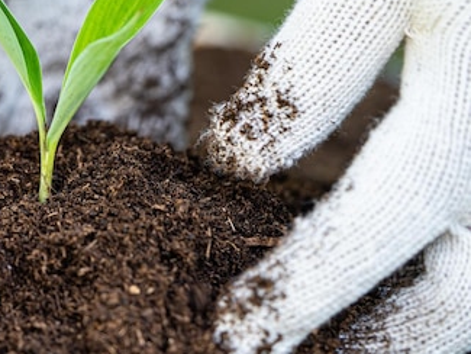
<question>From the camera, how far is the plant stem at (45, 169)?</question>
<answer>376mm</answer>
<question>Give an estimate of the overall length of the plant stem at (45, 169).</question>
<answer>16mm</answer>
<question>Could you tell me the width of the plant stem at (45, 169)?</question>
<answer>3mm</answer>
